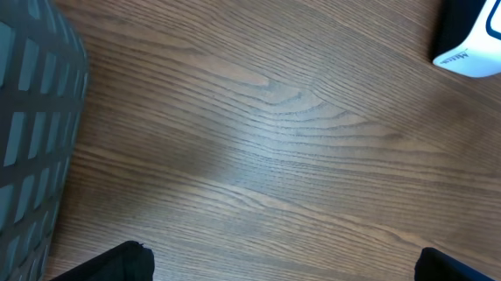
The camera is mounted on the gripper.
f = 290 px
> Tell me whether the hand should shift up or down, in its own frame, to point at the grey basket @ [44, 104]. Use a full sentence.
In the gripper's frame, pointing straight at the grey basket @ [44, 104] requires the gripper to move up.
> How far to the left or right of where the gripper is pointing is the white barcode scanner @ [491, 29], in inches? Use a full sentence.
Taken left-right from the claw, the white barcode scanner @ [491, 29] is located 8.8 inches right.
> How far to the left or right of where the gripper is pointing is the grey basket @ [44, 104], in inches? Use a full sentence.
Taken left-right from the claw, the grey basket @ [44, 104] is located 5.4 inches left.
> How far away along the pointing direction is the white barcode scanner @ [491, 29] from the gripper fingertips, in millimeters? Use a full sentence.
Ignoring sideways offset, the white barcode scanner @ [491, 29] is ahead of the fingertips along the gripper's axis by 259 millimeters.
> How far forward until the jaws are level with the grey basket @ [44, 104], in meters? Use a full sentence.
The remaining forward travel before the fingers are even with the grey basket @ [44, 104] is 0.090 meters.
